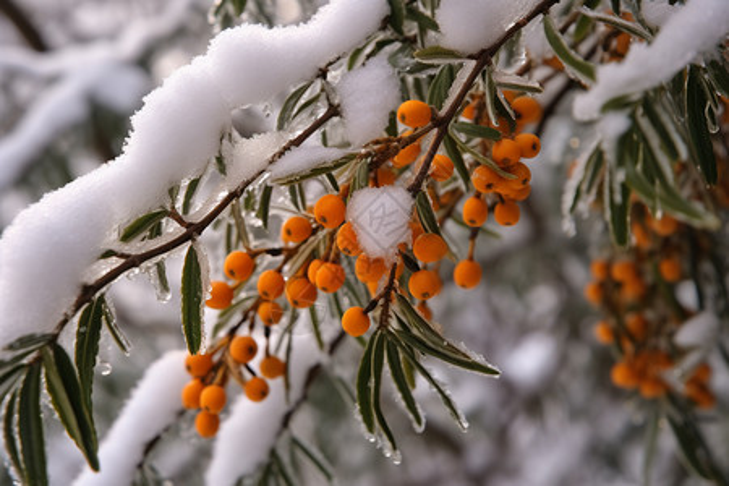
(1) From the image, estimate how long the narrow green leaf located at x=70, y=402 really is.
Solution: Around 4.1 centimetres, longest side.
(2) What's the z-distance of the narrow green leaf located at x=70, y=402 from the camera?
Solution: Around 28.6 centimetres.
